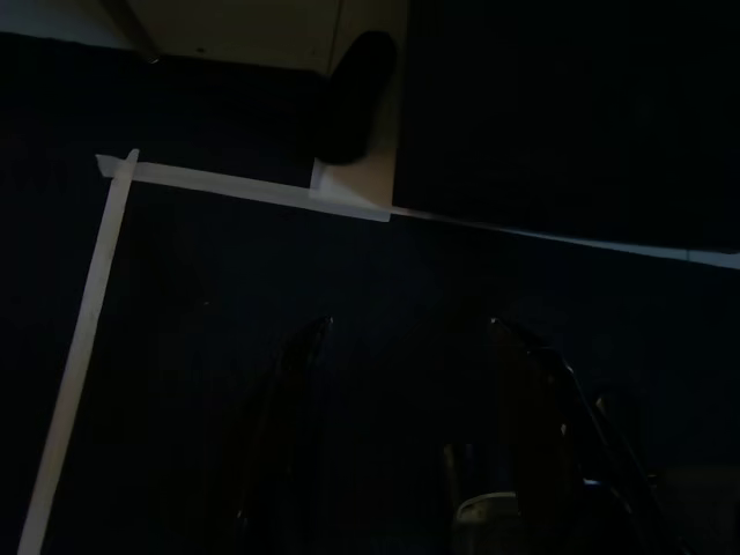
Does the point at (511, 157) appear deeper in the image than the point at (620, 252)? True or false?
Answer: False
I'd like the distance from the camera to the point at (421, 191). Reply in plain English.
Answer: The camera is separated from the point at (421, 191) by 22.3 inches.
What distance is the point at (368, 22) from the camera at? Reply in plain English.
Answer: The point at (368, 22) is at a depth of 27.9 inches.
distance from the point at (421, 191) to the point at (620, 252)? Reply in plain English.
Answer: The vector from the point at (421, 191) to the point at (620, 252) has a length of 12.7 inches.
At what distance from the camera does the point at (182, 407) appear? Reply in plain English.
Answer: Seen from the camera, the point at (182, 407) lies at a depth of 25.1 inches.
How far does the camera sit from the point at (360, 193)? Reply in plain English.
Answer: From the viewpoint of this photo, the point at (360, 193) is 26.7 inches away.
